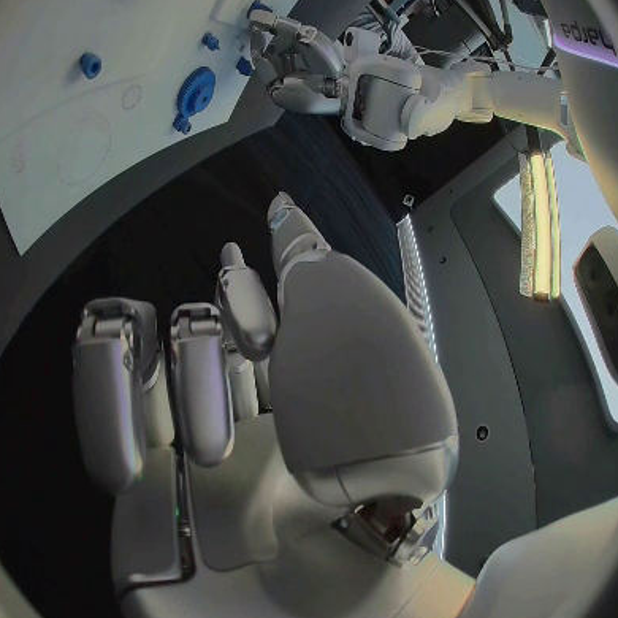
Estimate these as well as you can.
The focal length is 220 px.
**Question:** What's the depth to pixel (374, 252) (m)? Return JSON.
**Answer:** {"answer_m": 1.97}

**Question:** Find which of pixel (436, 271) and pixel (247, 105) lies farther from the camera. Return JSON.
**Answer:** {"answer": "pixel (436, 271)"}

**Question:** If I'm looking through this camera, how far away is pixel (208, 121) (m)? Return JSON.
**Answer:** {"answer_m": 0.28}

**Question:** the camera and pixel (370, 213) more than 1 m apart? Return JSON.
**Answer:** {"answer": true}

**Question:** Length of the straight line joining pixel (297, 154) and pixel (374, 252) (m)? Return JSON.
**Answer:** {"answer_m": 1.03}

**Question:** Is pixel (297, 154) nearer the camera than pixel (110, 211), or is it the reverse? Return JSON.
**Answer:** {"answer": "pixel (110, 211)"}

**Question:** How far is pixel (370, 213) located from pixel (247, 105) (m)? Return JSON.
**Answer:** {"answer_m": 2.09}

